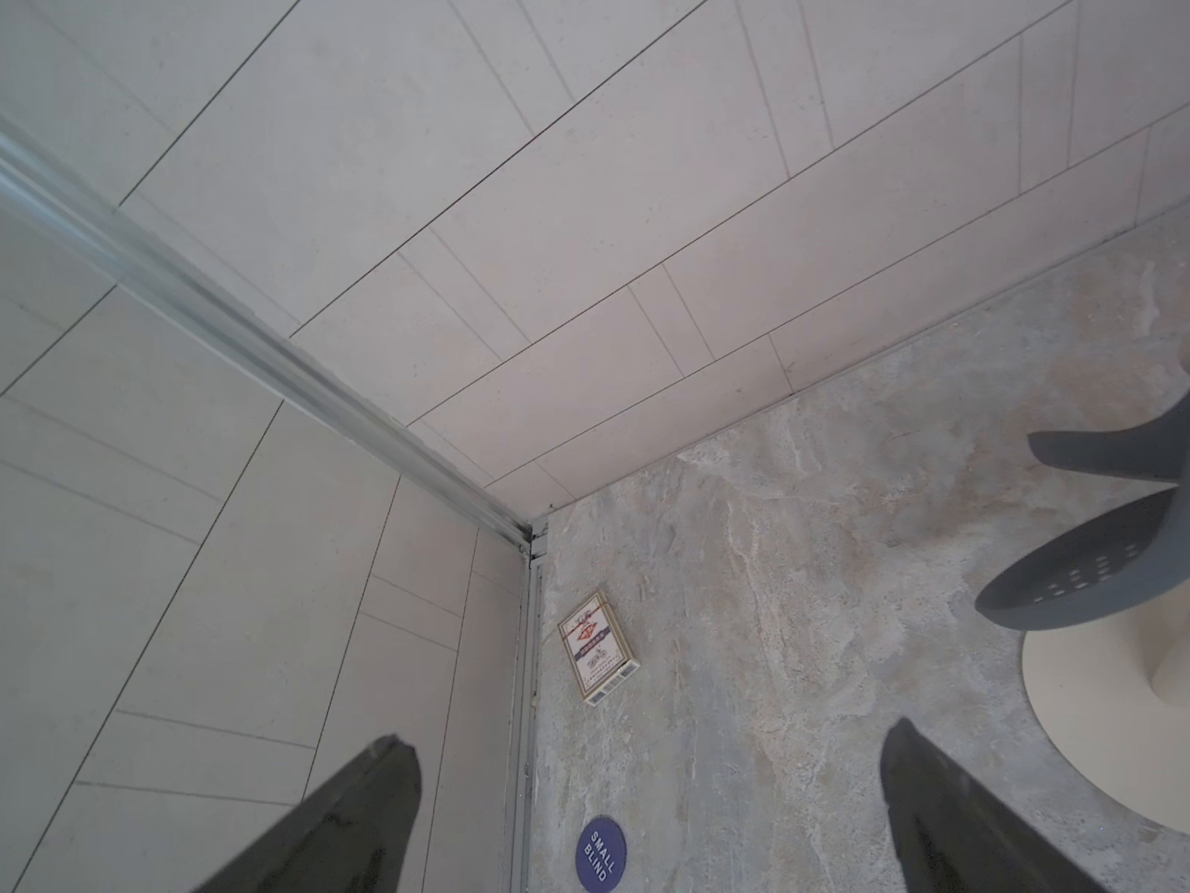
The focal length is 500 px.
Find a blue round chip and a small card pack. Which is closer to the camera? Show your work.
Blue round chip: pixel (600, 850), depth ≈ 40.0 cm
Small card pack: pixel (596, 645), depth ≈ 48.2 cm
Comparison: 40.0 < 48.2
Answer: blue round chip
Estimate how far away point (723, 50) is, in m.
0.363
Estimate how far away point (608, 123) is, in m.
0.394
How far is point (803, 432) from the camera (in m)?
0.505
